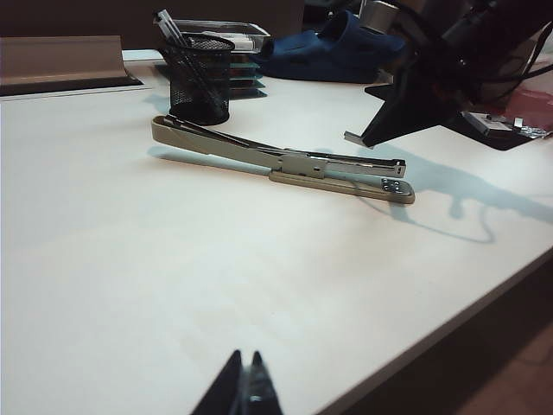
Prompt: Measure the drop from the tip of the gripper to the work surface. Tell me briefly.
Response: The drop is 13.2 cm.

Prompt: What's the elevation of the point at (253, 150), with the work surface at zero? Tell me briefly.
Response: It's 2.7 cm up.

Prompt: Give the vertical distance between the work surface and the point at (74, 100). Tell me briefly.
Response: Its height is 0.0 cm.

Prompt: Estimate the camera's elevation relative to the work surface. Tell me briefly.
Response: It's 21.7 cm up.

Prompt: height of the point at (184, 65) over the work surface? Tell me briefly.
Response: It's 7.0 cm up.

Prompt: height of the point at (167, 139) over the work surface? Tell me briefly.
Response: Its height is 2.4 cm.

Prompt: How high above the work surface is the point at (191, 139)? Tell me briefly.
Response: Its height is 2.8 cm.

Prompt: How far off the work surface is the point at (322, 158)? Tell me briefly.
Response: It's 3.1 cm up.

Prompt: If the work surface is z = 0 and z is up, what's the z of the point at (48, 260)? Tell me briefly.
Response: It's 0.0 cm up.

